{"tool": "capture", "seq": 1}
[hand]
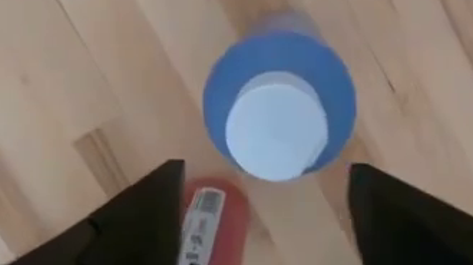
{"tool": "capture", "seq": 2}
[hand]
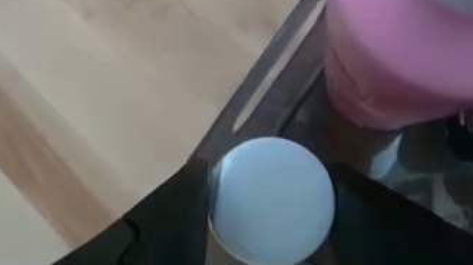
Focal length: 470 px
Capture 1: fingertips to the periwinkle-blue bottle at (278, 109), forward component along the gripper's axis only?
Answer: Around 23 millimeters.
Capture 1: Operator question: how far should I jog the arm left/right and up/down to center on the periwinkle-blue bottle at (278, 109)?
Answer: 3 millimeters to the right, 9 millimeters up.
